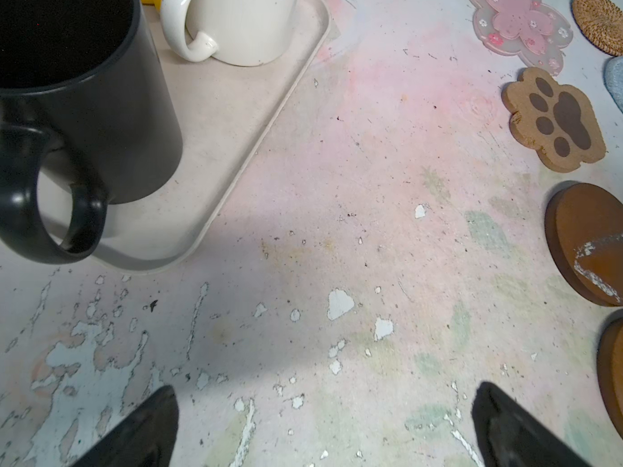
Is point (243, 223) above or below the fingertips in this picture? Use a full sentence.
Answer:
In the picture, point (243, 223) is above the fingertips.
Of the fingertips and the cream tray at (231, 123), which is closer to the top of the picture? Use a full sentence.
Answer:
The cream tray at (231, 123) is closer to the top edge than the fingertips.
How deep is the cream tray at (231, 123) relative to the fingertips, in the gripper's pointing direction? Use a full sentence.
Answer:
Along the gripper's pointing direction, the cream tray at (231, 123) lies ahead of the fingertips by 16.7 cm.
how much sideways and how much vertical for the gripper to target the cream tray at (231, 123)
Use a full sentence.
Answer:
In the plane perpendicular to the gripper's axis, the tool must move to align with the cream tray at (231, 123) by 7.0 cm to the left and 4.3 cm up.
